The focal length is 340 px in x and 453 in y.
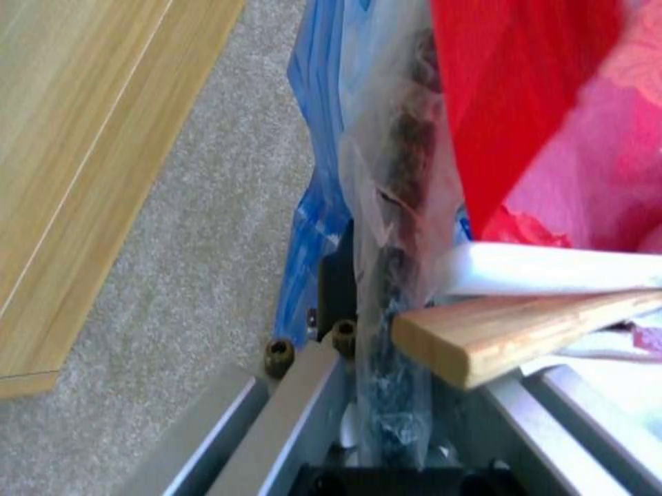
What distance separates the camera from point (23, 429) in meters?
0.346

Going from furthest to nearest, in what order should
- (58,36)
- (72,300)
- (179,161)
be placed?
1. (179,161)
2. (72,300)
3. (58,36)

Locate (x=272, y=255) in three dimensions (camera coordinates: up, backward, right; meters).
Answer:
(-0.006, -0.368, -0.063)

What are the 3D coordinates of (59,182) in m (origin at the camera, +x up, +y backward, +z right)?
(0.043, -0.288, -0.234)

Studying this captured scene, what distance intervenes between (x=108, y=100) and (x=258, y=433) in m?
0.319

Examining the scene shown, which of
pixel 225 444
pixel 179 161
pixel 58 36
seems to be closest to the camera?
pixel 225 444

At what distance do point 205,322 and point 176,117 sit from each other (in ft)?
0.589

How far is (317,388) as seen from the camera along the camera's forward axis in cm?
8.5

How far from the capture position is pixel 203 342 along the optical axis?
355 mm

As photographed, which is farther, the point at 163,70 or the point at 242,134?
the point at 242,134

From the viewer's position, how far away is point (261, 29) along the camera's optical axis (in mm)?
417

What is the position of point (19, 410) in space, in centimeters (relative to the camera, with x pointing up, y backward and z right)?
(-12.8, -35.0, -32.6)

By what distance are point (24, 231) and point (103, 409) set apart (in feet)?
0.506

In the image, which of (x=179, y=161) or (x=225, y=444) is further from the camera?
(x=179, y=161)

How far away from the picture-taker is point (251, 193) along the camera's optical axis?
380 mm

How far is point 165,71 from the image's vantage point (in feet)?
1.138

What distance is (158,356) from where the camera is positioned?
0.354 m

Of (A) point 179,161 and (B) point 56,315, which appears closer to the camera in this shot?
(B) point 56,315

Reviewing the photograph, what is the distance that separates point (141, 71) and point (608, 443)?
381 millimetres

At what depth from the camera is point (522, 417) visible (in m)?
0.071

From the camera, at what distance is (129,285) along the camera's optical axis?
36.8cm

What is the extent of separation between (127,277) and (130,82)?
0.514 feet

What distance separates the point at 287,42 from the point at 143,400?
13.66 inches
